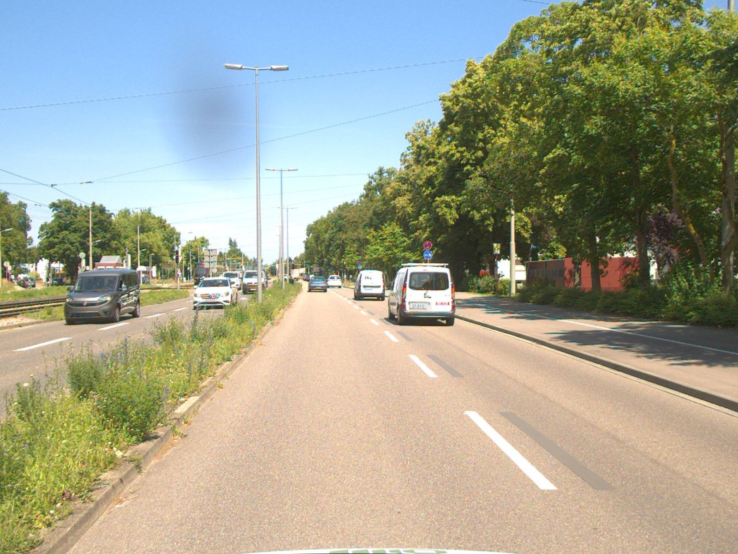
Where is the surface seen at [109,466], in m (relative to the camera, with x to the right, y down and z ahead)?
(-1.89, 1.32, 5.37)

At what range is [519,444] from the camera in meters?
6.94

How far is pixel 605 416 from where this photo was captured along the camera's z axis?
27.4 ft

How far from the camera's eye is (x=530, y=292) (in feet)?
120

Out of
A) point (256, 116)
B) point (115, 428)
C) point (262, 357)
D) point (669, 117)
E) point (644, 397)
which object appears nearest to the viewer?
point (115, 428)

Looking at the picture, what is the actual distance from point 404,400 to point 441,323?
14447 mm

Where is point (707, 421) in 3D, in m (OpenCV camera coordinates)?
(3.67, 1.49, 8.20)

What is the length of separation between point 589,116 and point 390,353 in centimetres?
1195

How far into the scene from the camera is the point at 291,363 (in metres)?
13.0

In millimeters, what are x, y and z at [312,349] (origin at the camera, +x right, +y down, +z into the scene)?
(-1177, 1418, 15370)

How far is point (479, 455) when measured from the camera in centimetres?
647

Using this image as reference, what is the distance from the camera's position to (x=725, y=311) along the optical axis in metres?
18.8

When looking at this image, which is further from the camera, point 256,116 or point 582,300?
point 582,300

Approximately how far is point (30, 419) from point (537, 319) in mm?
18043

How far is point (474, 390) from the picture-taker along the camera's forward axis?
33.1 ft

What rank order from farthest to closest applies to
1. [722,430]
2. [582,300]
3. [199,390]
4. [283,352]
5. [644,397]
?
1. [582,300]
2. [283,352]
3. [644,397]
4. [199,390]
5. [722,430]

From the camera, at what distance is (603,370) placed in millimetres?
12297

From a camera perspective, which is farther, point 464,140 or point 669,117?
point 464,140

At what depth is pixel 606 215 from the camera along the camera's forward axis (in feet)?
84.7

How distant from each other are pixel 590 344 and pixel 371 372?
5832 millimetres

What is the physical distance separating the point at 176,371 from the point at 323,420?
7.06 ft

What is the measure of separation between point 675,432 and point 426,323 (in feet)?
52.0
